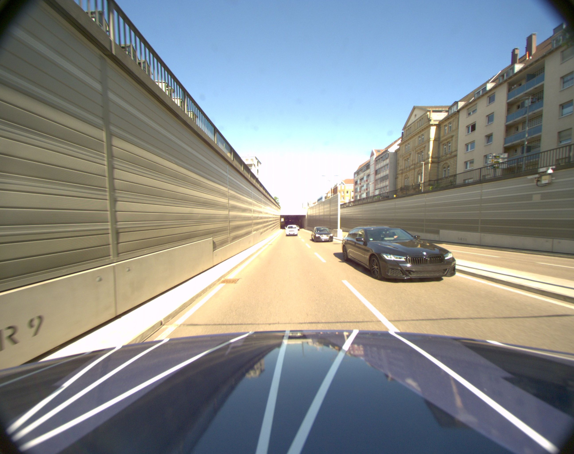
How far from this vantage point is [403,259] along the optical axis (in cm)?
596

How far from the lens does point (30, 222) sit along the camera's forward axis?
7.08 ft

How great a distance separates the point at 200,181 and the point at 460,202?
1989 cm

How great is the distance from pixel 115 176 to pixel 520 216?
1920 centimetres

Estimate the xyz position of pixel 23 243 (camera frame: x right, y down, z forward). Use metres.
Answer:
(-2.75, 0.15, 2.09)

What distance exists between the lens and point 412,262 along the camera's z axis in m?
5.80

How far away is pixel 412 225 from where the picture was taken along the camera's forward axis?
2325 centimetres

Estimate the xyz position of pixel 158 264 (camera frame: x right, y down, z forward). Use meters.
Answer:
(-2.67, 0.71, 4.14)

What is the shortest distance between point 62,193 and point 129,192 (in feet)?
3.50

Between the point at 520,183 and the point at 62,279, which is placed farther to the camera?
the point at 520,183

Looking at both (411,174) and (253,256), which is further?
(411,174)

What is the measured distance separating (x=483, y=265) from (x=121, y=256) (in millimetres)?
11469

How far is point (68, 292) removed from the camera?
2479mm

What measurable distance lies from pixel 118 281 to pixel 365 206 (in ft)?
126

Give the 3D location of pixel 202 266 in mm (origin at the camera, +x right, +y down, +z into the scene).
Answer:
(-2654, 1147, 6212)

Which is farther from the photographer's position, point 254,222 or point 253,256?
point 254,222

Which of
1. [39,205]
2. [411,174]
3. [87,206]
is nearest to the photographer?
[39,205]

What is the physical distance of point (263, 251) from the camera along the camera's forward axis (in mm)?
13798

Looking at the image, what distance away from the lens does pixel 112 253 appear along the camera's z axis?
3.14 meters

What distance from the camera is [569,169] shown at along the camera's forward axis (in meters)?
10.0

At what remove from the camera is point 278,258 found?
1074 cm

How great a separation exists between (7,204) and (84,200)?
0.76 metres

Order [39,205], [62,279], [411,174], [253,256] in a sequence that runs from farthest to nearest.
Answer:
[411,174] → [253,256] → [62,279] → [39,205]
